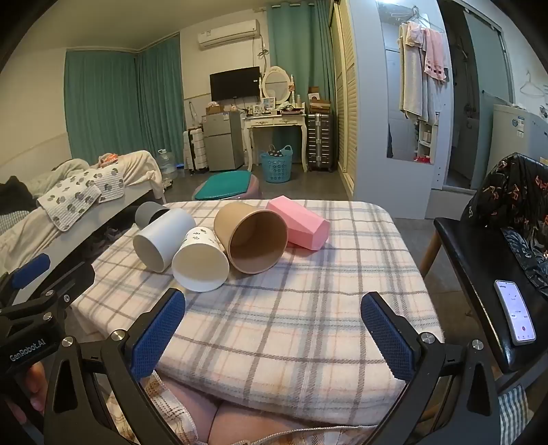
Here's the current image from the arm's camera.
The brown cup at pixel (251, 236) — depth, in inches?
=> Roughly 13.5 in from the viewpoint.
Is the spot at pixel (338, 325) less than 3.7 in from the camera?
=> Nope.
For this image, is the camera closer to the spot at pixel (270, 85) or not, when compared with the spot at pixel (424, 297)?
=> Nope.
